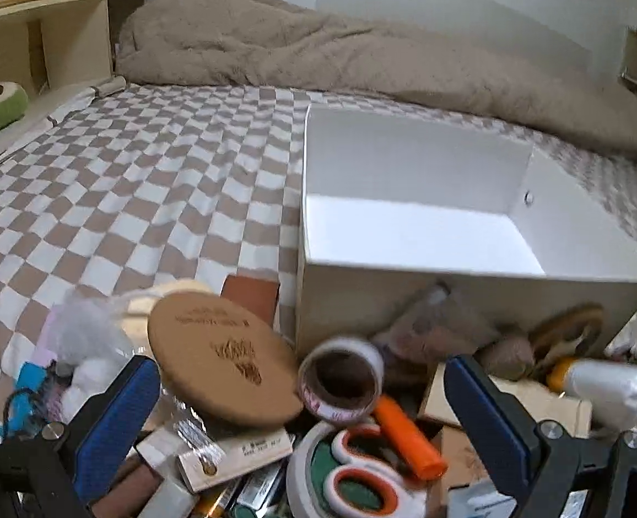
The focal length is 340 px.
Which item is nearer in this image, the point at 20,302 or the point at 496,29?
the point at 20,302

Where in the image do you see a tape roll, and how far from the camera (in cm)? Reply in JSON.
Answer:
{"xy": [340, 378], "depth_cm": 20.7}

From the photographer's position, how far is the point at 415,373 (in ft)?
0.650

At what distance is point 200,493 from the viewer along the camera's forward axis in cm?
13.4

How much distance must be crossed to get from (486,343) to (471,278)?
53 mm

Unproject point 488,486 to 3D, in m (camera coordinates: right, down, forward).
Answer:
(0.079, 0.102, 0.114)

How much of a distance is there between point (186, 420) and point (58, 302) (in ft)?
0.640

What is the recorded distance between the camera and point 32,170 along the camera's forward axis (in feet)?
1.242

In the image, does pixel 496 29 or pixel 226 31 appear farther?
pixel 496 29

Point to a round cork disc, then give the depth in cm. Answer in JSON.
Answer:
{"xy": [219, 357], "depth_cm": 16.3}

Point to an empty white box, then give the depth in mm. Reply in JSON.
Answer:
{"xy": [468, 290], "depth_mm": 168}

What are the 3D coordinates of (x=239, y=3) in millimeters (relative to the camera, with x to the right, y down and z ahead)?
(-201, -687, 703)

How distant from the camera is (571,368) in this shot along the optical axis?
0.191 metres

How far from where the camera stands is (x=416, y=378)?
0.202 metres

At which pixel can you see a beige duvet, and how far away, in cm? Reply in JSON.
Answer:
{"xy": [357, 54], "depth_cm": 78.0}

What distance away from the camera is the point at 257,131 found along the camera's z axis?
55.0 cm

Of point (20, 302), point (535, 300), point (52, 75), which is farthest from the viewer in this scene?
point (52, 75)

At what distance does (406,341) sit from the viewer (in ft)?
0.591

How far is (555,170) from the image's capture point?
32.7 centimetres

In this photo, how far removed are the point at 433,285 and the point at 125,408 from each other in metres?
0.145

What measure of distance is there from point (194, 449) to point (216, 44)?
2.867 ft
